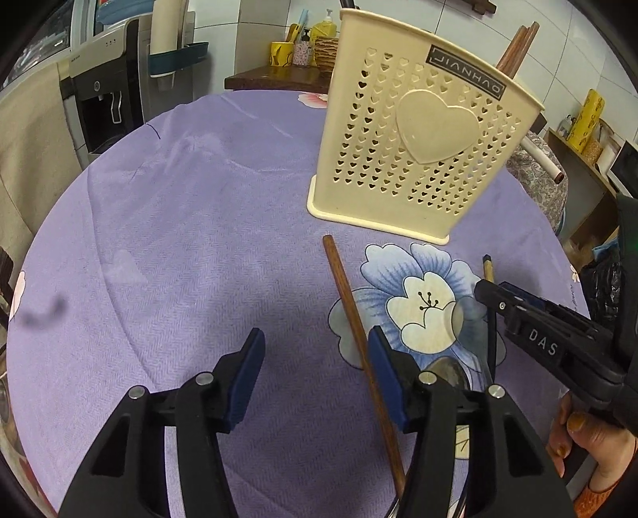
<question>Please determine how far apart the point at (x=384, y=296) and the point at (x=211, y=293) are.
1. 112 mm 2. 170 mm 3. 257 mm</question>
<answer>1</answer>
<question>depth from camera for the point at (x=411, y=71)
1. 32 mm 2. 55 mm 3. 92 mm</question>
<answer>3</answer>
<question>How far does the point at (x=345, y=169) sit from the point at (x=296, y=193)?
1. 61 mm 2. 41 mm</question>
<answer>1</answer>
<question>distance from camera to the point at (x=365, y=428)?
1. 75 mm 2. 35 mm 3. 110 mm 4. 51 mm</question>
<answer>3</answer>
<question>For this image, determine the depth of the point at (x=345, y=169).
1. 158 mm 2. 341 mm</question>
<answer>1</answer>
